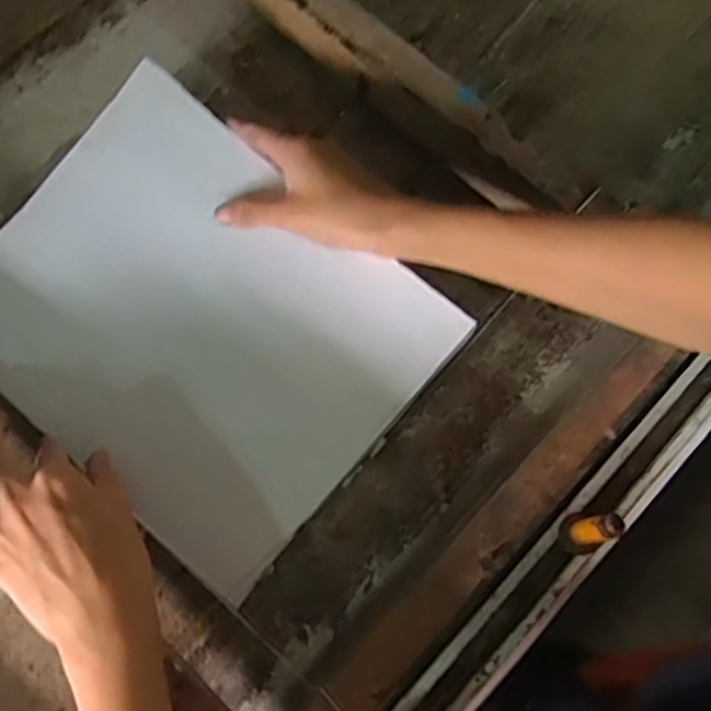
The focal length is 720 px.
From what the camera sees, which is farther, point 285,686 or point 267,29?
point 267,29

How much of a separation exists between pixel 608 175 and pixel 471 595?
0.342 m

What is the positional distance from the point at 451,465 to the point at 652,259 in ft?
0.538

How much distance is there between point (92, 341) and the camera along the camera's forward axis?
1.460 feet

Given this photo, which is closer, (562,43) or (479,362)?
(479,362)

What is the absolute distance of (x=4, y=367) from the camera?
0.428m

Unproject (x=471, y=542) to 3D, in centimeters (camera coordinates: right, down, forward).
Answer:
(6.1, 10.1, 38.4)

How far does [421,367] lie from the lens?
1.456 ft

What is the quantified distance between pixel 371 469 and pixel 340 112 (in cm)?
27.1

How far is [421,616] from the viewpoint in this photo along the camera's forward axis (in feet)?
1.200

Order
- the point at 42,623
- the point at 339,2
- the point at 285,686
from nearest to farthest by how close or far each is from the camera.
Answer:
the point at 42,623
the point at 285,686
the point at 339,2

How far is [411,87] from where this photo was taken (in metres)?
0.494

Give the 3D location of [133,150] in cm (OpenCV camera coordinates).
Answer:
(-14.5, -13.1, 47.4)

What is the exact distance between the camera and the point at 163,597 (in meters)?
0.403

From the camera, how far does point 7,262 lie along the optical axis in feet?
1.483

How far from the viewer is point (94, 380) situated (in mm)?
435

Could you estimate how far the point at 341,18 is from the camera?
1.660 ft

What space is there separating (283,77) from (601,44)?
0.241 metres

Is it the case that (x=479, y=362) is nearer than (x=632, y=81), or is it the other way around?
(x=479, y=362)

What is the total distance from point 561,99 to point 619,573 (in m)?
1.007

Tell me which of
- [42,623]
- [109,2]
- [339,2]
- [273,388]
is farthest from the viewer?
[109,2]

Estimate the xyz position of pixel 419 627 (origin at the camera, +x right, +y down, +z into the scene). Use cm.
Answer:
(3.2, 14.0, 36.4)

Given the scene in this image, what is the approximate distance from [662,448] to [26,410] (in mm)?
381
